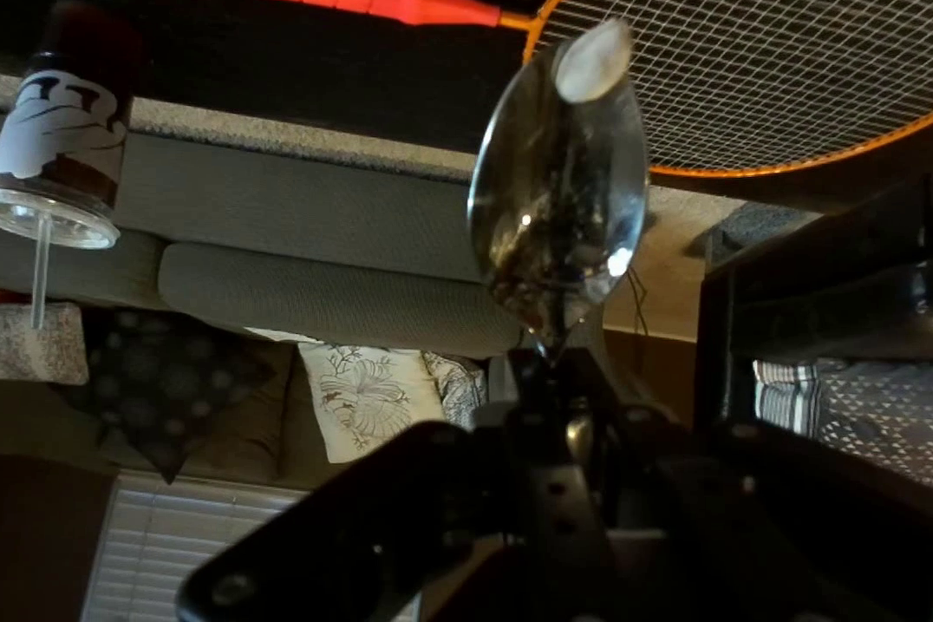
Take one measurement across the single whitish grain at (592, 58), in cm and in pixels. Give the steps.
Actual size ≈ 1.3 cm
Opposite edges: (578, 37), (612, 87)
Size in the image = √((612 − 578)² + (87 − 37)²) = 60 px
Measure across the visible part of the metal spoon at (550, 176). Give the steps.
Actual size ≈ 4.2 cm
Opposite edges: (476, 162), (647, 195)
Size in the image = √((647 − 476)² + (195 − 162)²) = 174 px
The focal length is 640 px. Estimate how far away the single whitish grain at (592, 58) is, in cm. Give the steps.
Distance = focal length × actual size / size in the image = 640 × 1.3 / 60 = 13.9 cm
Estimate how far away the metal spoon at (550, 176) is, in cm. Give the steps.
Distance = focal length × actual size / size in the image = 640 × 4.2 / 174 = 15.4 cm
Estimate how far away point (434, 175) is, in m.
1.46
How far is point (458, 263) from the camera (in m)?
1.40
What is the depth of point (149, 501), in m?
2.21
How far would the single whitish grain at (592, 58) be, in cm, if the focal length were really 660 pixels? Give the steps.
Distance = focal length × actual size / size in the image = 660 × 1.3 / 60 = 14.3 cm
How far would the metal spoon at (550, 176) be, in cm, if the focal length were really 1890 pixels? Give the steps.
Distance = focal length × actual size / size in the image = 1890 × 4.2 / 174 = 45.6 cm
